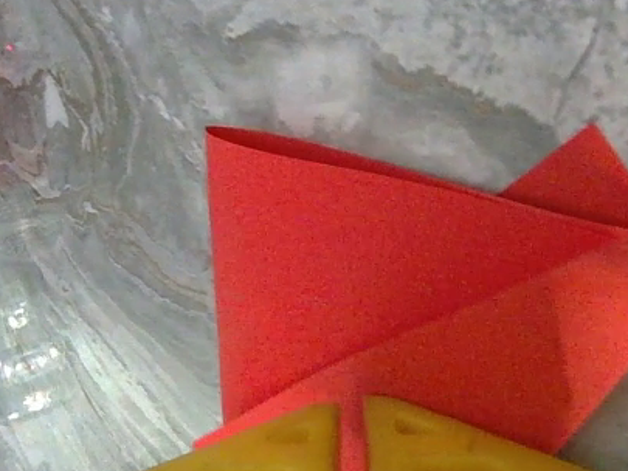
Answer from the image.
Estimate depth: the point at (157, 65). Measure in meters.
0.138 m
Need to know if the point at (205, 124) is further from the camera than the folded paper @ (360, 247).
yes
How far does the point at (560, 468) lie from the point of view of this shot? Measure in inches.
2.7 in
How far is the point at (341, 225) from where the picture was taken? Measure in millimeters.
94 mm
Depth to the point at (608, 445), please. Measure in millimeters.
71 mm
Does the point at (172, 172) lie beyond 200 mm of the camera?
no
